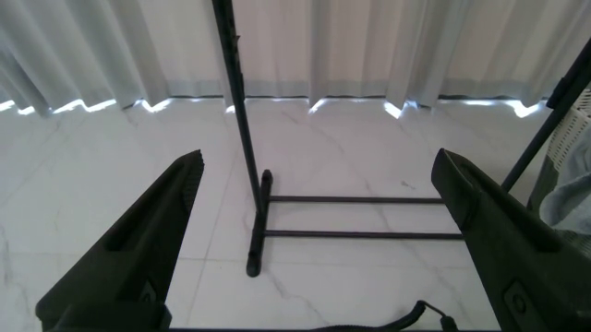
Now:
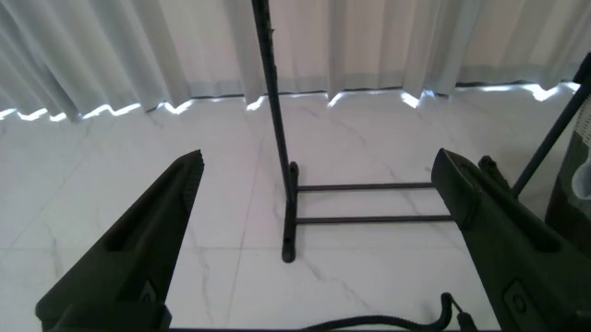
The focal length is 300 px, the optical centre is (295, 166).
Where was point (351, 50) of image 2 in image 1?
[334, 56]
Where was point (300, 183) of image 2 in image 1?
[273, 193]
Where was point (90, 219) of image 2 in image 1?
[49, 222]
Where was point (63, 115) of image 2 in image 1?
[31, 109]
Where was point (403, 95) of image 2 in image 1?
[385, 105]
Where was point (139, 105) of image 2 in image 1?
[115, 102]
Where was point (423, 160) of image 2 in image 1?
[401, 173]
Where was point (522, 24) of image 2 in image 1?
[505, 40]
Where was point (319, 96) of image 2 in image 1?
[301, 101]
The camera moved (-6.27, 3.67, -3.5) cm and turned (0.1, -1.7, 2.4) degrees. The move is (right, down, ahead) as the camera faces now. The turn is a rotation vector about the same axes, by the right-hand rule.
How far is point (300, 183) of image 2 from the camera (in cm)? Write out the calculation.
Same point in image 1: (273, 193)
Lens distortion: small
With the camera's turn undone = (273, 193) rotated by (-0.1, 1.7, -2.4) degrees = (283, 194)
Disparity in x = 283 − 300 = -17 px
Pixels from centre = 283 − 295 = -12 px
Depth = (focal length × move right − pixels from centre × move ahead) / disparity = (300 × (-6.27) − (-12) × (-3.5)) / (-17) = (-1881 − 42) / (-17) = -1923 / (-17) = 113.1 cm
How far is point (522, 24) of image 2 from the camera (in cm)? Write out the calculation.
Same point in image 1: (505, 40)
Lens distortion: small
With the camera's turn undone = (505, 40) rotated by (-0.1, 1.7, -2.4) degrees = (513, 29)
Disparity in x = 513 − 522 = -9 px, too small to triangulate
Estimated depth ≈ 129.1 cm
